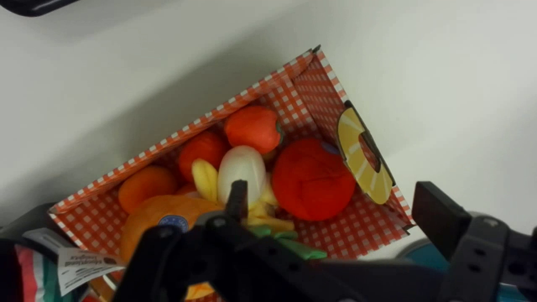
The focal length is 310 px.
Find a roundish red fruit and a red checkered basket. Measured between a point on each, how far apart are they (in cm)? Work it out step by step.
Roundish red fruit: at (312, 180), depth: about 27.9 cm
Red checkered basket: at (327, 92), depth: about 24.9 cm
Offset across the image: about 7.4 cm
Depth offset = 27.9 - 24.9 = 3.0 cm
Distance = sqrt(offset across the image^2 + depth offset^2) = sqrt(7.4^2 + 3.0^2) = 8.0 cm
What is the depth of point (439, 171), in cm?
36.5
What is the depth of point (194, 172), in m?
0.281
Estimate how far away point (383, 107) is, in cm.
33.7
